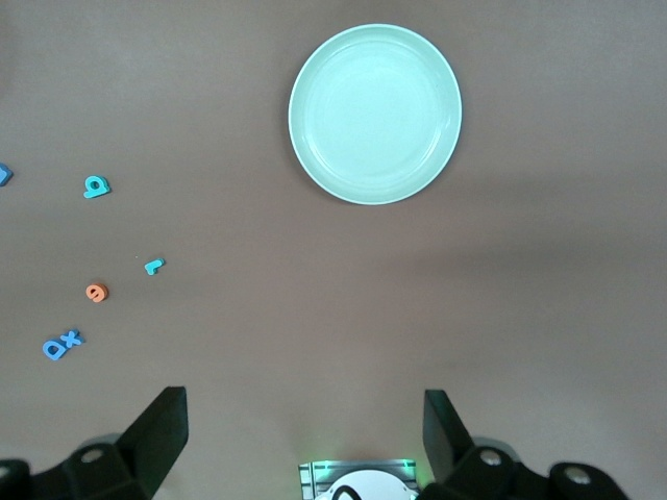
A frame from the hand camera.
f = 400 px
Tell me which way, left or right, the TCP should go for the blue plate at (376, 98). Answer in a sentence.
To center on the blue plate at (376, 98), the arm must translate right.
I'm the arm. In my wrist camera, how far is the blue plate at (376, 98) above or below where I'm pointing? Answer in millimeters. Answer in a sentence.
In the gripper's frame, the blue plate at (376, 98)'s up/down displacement from the approach line is 203 millimeters up.
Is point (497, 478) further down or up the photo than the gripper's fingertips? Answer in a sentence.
In the photo, point (497, 478) appears further down.
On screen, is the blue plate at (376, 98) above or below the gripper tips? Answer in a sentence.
The blue plate at (376, 98) appears above the gripper tips in the photo.
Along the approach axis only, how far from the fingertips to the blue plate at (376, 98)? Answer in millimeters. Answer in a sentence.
The fingertips would come level with the blue plate at (376, 98) after a forward move of 334 millimeters.
